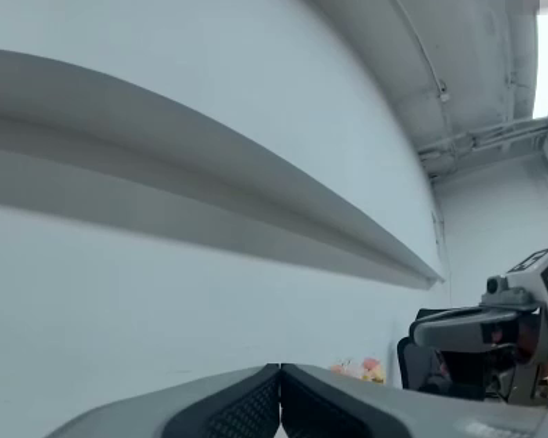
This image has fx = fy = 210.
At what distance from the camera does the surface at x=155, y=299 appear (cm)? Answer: 32.9
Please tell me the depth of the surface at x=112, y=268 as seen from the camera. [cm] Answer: 30.0
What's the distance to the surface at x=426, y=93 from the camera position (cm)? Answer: 169.4
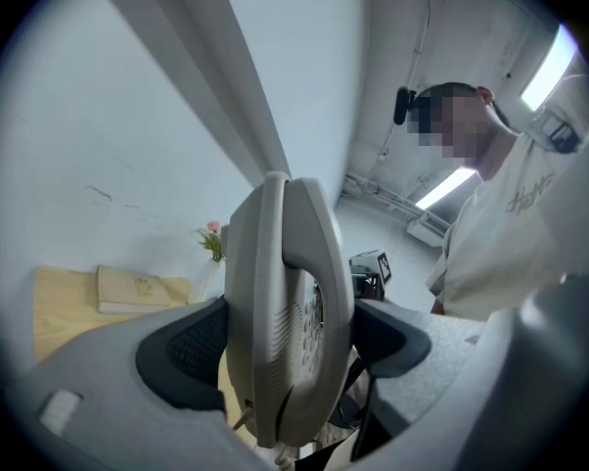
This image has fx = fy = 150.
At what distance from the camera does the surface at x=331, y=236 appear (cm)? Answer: 6.8
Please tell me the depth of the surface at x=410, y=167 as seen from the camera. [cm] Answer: 191.5
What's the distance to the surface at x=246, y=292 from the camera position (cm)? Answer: 7.1
